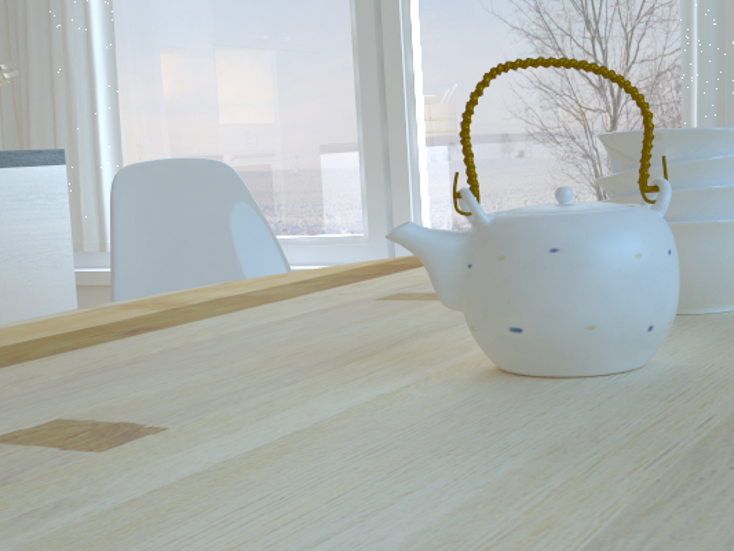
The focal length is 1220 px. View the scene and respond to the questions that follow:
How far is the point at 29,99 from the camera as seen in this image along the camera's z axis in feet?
13.8

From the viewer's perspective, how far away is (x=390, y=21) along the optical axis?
3.72m

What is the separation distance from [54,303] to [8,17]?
1.72 meters

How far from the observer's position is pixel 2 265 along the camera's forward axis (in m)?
2.80

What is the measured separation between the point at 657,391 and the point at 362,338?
13.4 inches

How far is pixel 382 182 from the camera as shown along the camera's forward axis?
3.80 metres

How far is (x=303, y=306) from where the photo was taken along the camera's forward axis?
128cm

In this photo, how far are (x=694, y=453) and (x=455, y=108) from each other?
316 centimetres

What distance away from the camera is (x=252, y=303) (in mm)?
1339

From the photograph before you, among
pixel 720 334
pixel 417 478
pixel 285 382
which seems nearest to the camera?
pixel 417 478

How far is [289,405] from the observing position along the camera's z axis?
30.0 inches

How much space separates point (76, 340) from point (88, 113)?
127 inches

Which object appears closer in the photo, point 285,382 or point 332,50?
point 285,382

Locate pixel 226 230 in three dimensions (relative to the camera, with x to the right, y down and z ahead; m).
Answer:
(-0.25, -0.08, 2.18)

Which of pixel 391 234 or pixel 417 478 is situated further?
pixel 391 234

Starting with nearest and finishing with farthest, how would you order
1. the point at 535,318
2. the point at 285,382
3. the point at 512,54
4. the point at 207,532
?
the point at 207,532 < the point at 535,318 < the point at 285,382 < the point at 512,54

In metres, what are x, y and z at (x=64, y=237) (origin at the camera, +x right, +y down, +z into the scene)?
(-0.75, -0.09, 2.98)

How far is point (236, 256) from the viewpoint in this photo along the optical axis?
218cm

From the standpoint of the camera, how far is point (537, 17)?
3536 mm

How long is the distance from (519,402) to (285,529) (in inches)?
10.3

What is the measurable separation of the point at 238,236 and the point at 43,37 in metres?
2.32

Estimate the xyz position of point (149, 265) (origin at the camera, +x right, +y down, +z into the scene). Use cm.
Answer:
(-37, -2, 206)

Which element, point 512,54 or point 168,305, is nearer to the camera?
point 168,305
